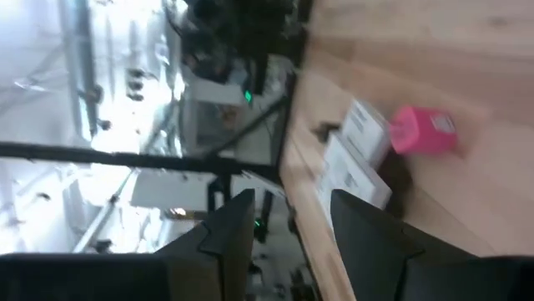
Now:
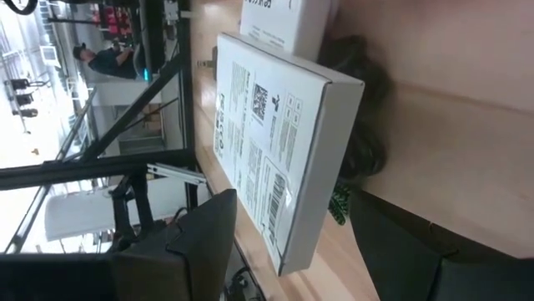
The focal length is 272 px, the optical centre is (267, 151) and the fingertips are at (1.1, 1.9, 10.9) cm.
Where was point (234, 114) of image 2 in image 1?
[333, 177]
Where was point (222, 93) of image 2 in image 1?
[328, 163]
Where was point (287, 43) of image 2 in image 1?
[365, 155]
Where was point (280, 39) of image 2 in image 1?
[363, 151]
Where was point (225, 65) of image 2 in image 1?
[333, 152]
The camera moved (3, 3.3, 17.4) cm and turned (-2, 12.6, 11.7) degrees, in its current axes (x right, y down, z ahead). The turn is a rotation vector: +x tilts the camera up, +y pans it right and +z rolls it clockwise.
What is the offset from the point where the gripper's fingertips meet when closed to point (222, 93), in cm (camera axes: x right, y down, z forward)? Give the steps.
Same point in image 1: (328, 163)
Lens distortion: small
Corrected for the turn = (328, 163) rotated by (2, -12.6, -11.7) degrees = (268, 147)
Parallax in y = 147 - 93 = 54 px
Pixels from centre = 147 - 151 = -4 px
Depth = (focal length · move down - pixels from centre · move ahead) / parallax = (272 · 3.3 - (-4) · 17.4) / 54 = (897.6 - (-69.6)) / 54 = 967.2 / 54 = 17.9 cm
Right of the camera = (x - centre x) · depth / focal length = (222 - 267) · 17.9 / 272 = -3.0 cm
Down from the camera = (y - centre y) · depth / focal length = (93 - 151) · 17.9 / 272 = -3.8 cm
From the fingertips = (right, down, depth) - fingertips = (-3.0, -3.8, 17.9) - (1.1, 1.9, 10.9) = (-4.1, -5.7, 7.0) cm
If I closed now, would that point be between the fingertips? no
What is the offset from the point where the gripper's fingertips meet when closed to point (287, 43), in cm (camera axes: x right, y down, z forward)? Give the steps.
Same point in image 1: (365, 155)
Lens distortion: small
Corrected for the turn = (365, 155) rotated by (2, -12.6, -11.7) degrees = (300, 133)
Parallax in y = 133 - 43 = 90 px
Pixels from centre = 133 - 151 = -18 px
Depth = (focal length · move down - pixels from centre · move ahead) / parallax = (272 · 3.3 - (-18) · 17.4) / 90 = (897.6 - (-313.2)) / 90 = 1210.8 / 90 = 13.5 cm
Right of the camera = (x - centre x) · depth / focal length = (287 - 267) · 13.5 / 272 = 1.0 cm
Down from the camera = (y - centre y) · depth / focal length = (43 - 151) · 13.5 / 272 = -5.4 cm
From the fingertips = (right, down, depth) - fingertips = (1.0, -5.4, 13.5) - (1.1, 1.9, 10.9) = (-0.1, -7.3, 2.6) cm
If I closed now, would that point be between the fingertips? no
